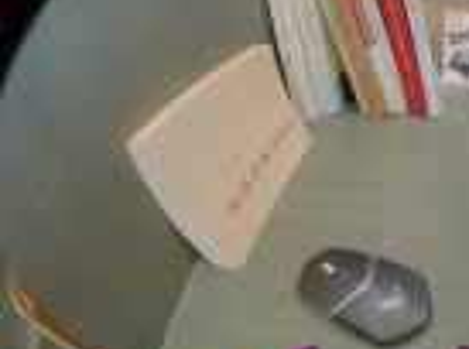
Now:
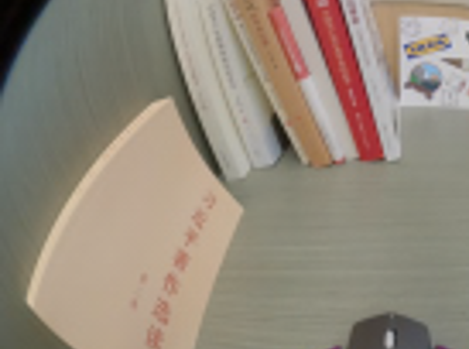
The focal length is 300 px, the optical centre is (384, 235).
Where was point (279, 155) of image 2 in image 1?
[342, 106]
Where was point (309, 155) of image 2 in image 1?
[369, 107]
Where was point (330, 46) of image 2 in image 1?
[392, 24]
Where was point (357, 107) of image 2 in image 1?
[410, 72]
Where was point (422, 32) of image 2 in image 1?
[463, 24]
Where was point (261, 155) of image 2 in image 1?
[329, 104]
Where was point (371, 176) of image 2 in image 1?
[416, 125]
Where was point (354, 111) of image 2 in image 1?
[407, 75]
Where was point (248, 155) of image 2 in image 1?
[317, 103]
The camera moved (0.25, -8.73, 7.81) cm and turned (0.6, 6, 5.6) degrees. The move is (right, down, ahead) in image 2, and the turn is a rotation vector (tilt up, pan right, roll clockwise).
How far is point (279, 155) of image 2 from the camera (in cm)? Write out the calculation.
Same point in image 1: (342, 106)
Lens distortion: too large to triangulate
Depth by eye: about 35.8 cm
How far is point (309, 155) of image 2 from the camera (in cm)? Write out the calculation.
Same point in image 1: (369, 107)
Lens distortion: too large to triangulate
Depth by eye: about 33.3 cm
